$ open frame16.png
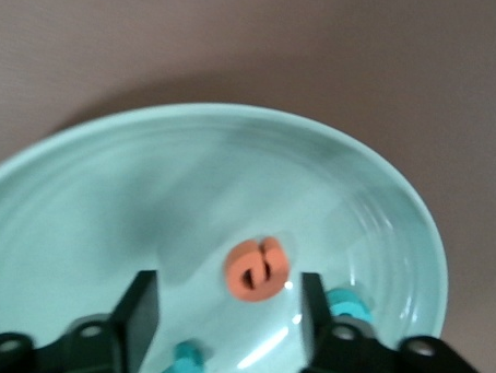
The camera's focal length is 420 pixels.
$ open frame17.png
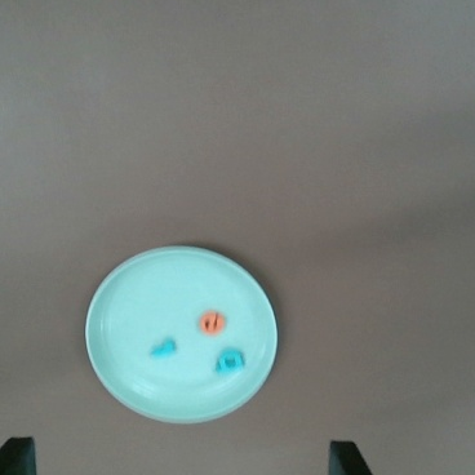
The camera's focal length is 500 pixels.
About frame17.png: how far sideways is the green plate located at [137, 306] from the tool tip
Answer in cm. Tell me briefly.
Estimate: 7.2 centimetres to the left.
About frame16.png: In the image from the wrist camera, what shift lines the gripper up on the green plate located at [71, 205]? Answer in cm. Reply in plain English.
5.4 centimetres to the left and 4.0 centimetres up in the tool frame.
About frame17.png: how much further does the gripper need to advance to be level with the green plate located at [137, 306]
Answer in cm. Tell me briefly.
36.0 centimetres ahead.
